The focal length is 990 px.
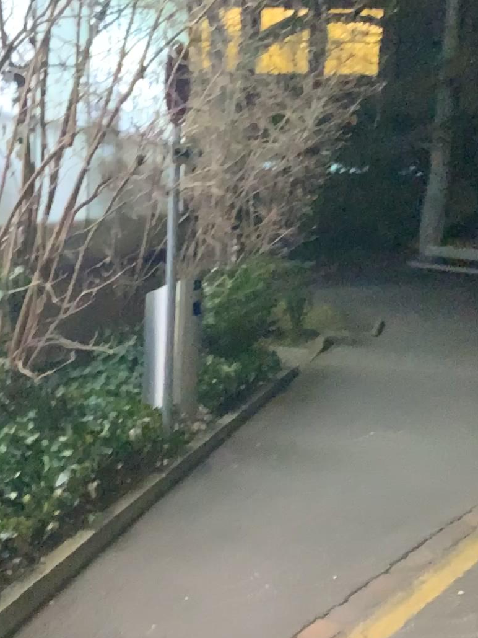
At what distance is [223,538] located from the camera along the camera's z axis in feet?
14.9

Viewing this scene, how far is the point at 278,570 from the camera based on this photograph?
4.22 m

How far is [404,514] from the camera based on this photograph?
4963mm

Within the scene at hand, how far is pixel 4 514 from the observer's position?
155 inches
